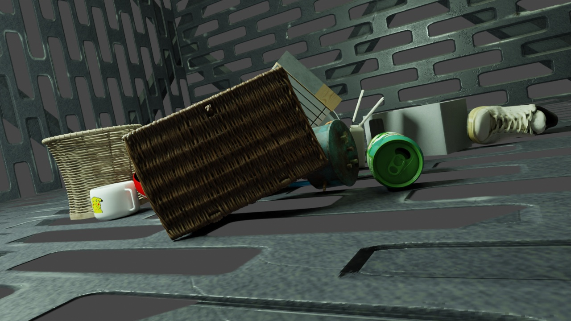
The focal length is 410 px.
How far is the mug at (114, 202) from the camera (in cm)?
87.8
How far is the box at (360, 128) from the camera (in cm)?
97.8
